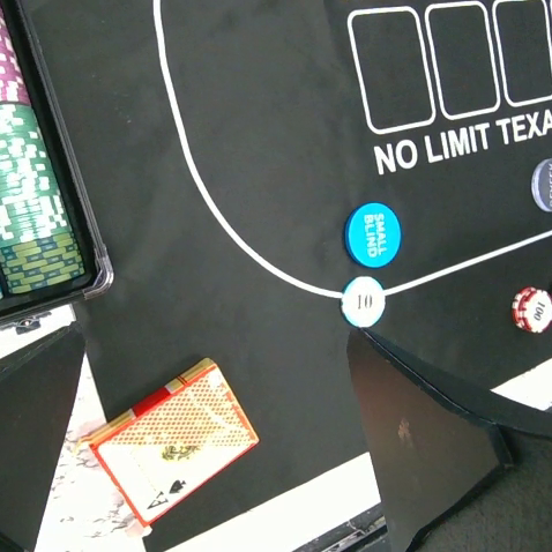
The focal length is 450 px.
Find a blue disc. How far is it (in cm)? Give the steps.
Position in the image: (373, 225)
Edge pixels: (373, 202), (373, 267)
Apparent size = 267 - 202 = 65 px
True size: about 5.0 cm
Distance = focal length * true size / apparent size = 450 * 5.0 / 65 = 34.6 cm
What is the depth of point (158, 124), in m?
0.29
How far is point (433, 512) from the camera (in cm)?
8.7
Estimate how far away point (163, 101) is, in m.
0.29
